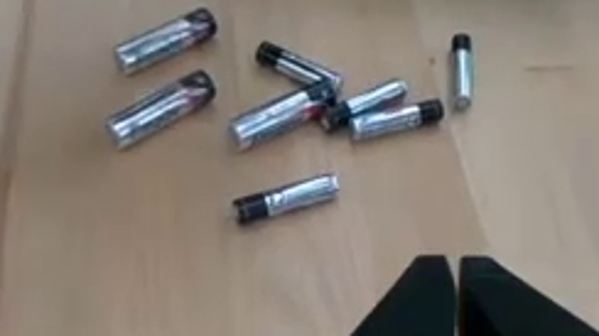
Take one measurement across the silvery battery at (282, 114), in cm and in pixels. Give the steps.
Actual size ≈ 5.0 cm
Opposite edges: (232, 136), (333, 93)
Size in pixels = √((333 - 232)² + (136 - 93)²) = 110 px
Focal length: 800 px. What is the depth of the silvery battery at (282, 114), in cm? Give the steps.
Depth = focal length · actual size / size in pixels = 800 · 5.0 / 110 = 36.4 cm
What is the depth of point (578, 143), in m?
0.368
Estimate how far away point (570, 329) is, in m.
0.081
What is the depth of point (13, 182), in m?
0.318
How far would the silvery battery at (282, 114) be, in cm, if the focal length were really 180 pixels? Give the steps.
Depth = focal length · actual size / size in pixels = 180 · 5.0 / 110 = 8.2 cm
